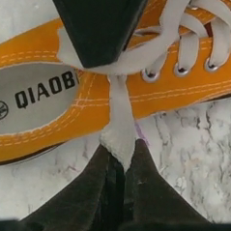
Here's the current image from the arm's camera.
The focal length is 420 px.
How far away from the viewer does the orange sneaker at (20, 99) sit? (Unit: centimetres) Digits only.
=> 24.7
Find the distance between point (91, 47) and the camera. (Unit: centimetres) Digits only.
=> 14.4
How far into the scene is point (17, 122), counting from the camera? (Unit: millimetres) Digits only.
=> 245
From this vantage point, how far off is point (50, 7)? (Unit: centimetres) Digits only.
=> 26.6
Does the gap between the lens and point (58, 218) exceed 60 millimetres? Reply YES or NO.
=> YES
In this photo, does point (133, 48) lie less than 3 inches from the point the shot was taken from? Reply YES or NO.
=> NO
